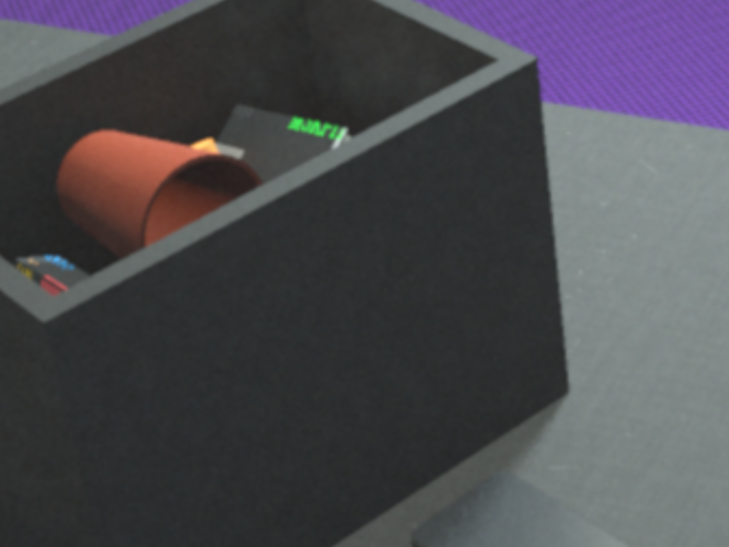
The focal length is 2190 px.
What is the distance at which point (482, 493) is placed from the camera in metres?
1.177

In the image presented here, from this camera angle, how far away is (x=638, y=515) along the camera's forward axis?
1159 mm

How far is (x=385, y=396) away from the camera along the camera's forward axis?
1.151 metres

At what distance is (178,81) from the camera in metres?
1.224

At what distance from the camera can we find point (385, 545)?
1166mm

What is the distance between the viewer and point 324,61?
1.272m

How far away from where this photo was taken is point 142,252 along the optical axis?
3.355ft

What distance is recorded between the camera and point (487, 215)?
1.147m

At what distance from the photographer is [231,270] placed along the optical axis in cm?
104.6
